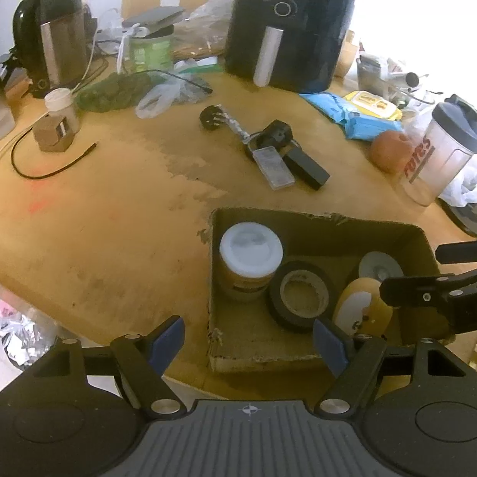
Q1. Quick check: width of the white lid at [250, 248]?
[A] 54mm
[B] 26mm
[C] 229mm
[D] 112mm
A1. [A]

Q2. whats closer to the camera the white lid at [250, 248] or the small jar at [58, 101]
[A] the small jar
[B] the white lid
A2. [B]

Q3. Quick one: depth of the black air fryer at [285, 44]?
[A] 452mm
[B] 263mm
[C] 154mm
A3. [A]

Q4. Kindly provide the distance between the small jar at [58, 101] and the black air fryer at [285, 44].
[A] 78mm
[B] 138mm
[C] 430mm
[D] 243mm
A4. [C]

